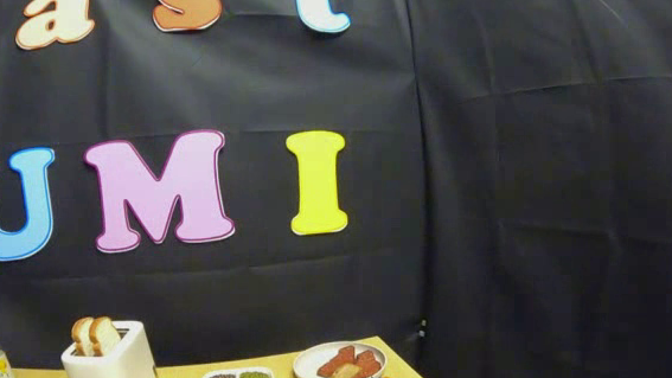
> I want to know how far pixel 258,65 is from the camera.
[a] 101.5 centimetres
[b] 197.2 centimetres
a
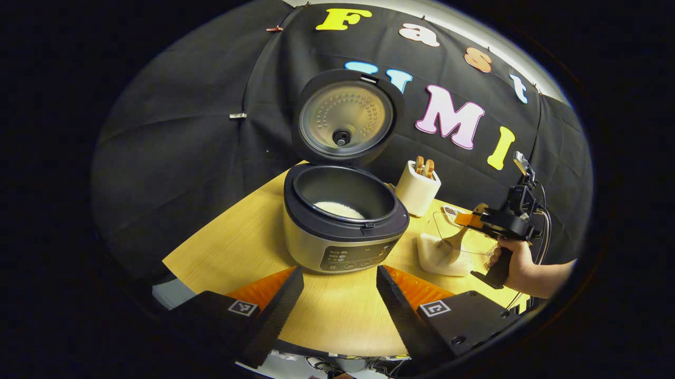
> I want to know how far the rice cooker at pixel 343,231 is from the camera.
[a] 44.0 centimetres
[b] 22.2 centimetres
b
